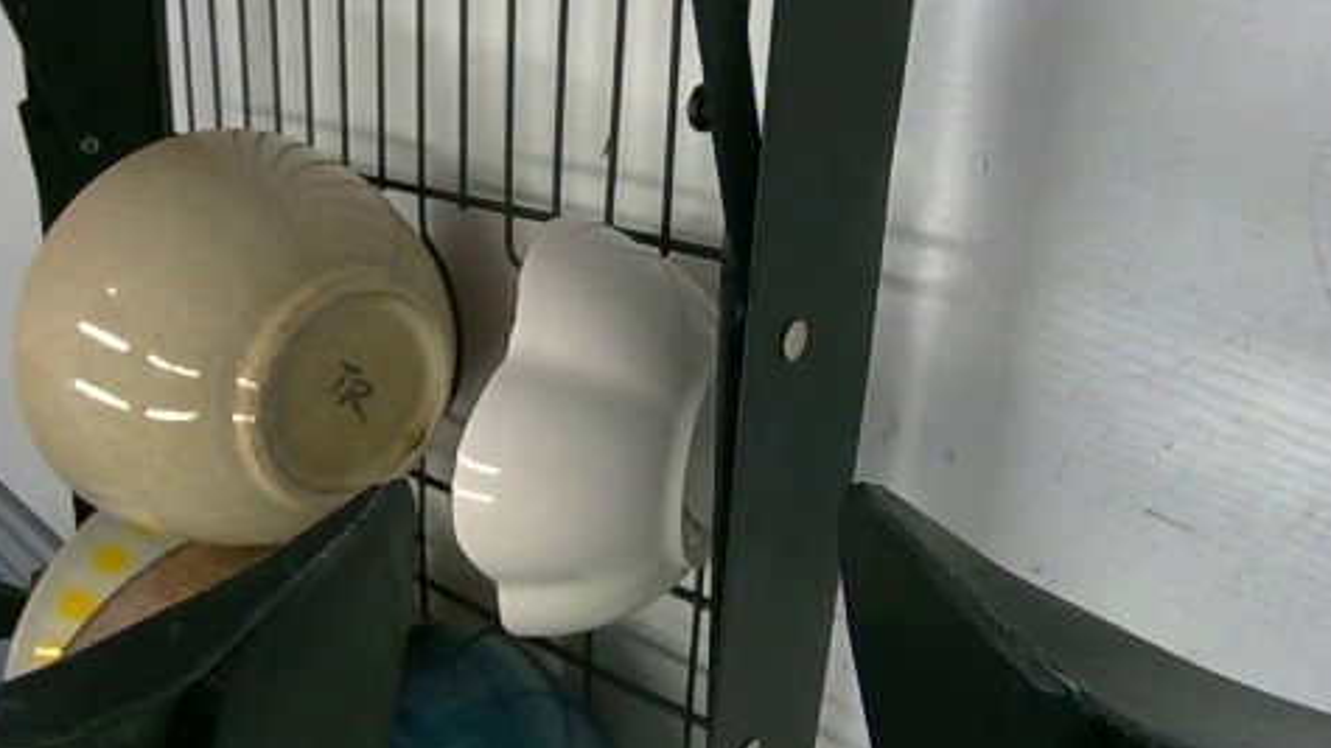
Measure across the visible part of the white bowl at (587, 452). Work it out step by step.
True span ≈ 9.1 cm
Opposite edges: (574, 631), (598, 226)
Apparent span = √((598 − 574)² + (631 − 226)²) = 406 px
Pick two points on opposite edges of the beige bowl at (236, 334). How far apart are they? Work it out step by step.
True span ≈ 10.7 cm
Opposite edges: (37, 443), (413, 232)
Apparent span = √((413 − 37)² + (443 − 232)²) = 431 px
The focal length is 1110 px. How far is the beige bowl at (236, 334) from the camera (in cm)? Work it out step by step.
Depth = focal length × true span ÷ apparent span = 1110 × 10.7 ÷ 431 = 27.6 cm
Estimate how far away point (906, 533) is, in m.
0.119
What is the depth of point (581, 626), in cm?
25.3
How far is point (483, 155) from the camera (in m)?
0.322
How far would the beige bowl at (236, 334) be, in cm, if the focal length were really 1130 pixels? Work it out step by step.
Depth = focal length × true span ÷ apparent span = 1130 × 10.7 ÷ 431 = 28.1 cm
